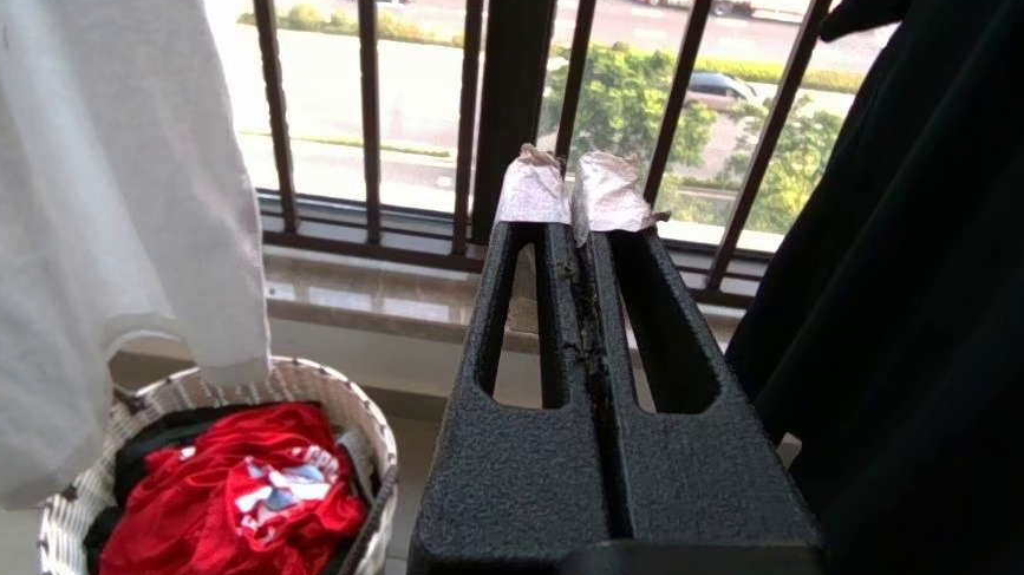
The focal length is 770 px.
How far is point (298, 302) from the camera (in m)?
1.167
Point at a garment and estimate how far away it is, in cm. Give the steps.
Location: (245, 513)
Opposite edges: (126, 504), (365, 504)
Apparent size = 365 - 126 = 239 px
True size ≈ 26.0 cm
Depth = focal length · true size / apparent size = 770 · 26.0 / 239 = 83.8 cm
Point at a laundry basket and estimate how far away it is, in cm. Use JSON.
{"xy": [302, 380], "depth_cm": 96.5}
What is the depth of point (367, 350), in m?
1.216
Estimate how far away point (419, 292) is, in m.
1.204
